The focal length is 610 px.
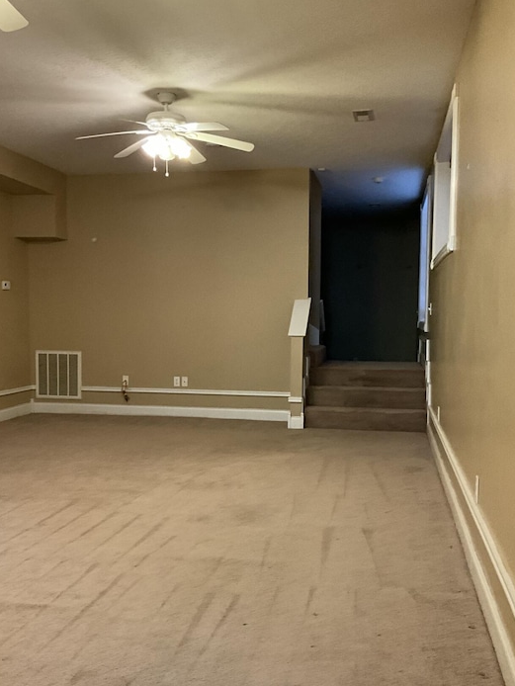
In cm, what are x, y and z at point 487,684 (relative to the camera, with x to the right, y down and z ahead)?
(72, 107, 188)

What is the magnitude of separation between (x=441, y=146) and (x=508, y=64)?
10.1ft

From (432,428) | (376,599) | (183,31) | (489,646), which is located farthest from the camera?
(432,428)

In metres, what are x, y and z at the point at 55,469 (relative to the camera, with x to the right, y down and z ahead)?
(-1.50, 0.94, 4.55)

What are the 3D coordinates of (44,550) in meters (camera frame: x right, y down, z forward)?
(-1.04, 1.01, 2.97)

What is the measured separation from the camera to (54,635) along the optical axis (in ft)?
7.15

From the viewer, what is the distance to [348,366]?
23.2 ft

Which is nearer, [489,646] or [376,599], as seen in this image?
[489,646]

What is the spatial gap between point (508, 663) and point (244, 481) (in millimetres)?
2495

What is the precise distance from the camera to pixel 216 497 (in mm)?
3828

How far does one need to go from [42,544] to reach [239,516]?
107cm

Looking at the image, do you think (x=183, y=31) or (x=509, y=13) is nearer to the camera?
(x=509, y=13)

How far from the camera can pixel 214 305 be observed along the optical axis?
6.88 meters

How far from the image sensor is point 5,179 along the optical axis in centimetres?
611

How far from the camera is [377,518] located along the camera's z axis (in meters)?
3.44

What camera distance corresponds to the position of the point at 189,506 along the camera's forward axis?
12.0 feet

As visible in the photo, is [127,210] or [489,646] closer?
[489,646]

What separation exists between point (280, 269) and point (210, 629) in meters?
4.90

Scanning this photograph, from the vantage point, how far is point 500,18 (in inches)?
98.7

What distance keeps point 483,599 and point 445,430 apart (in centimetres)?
213

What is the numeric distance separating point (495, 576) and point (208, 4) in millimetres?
3052

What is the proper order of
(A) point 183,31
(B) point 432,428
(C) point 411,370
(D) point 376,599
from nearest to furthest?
1. (D) point 376,599
2. (A) point 183,31
3. (B) point 432,428
4. (C) point 411,370

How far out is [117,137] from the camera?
5.54 metres
